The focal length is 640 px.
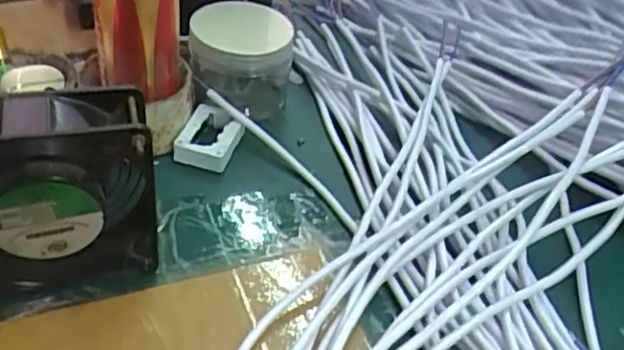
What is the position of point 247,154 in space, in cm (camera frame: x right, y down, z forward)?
(-5.0, -1.6, 49.8)

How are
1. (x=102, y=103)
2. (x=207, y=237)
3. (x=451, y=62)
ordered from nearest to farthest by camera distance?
(x=102, y=103) → (x=207, y=237) → (x=451, y=62)

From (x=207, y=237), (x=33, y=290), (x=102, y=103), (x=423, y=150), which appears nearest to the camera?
(x=102, y=103)

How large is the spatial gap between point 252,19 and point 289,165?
140 millimetres

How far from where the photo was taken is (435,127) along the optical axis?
0.50 m

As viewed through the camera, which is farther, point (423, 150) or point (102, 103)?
point (423, 150)

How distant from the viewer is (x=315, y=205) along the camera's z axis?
466 millimetres

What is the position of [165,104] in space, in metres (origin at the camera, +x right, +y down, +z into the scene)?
(-0.104, -0.050, 0.455)

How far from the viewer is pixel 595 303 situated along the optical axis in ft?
1.32

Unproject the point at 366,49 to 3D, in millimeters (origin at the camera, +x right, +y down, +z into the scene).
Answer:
(52, -121, 616)

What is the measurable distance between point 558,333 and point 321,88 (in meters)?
0.29

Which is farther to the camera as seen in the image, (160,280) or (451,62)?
(451,62)

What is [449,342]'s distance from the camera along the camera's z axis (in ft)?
1.22

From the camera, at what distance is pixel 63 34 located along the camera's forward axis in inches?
22.05

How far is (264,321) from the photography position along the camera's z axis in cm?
38.2

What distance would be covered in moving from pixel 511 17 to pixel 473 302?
0.997 feet

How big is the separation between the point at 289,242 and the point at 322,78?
0.18 metres

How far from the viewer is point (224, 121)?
0.50 m

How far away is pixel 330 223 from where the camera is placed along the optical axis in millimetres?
453

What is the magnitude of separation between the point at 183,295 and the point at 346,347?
0.10 m

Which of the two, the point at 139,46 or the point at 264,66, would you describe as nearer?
the point at 139,46

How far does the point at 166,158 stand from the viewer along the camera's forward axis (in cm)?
48.5

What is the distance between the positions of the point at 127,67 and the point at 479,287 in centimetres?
27.8
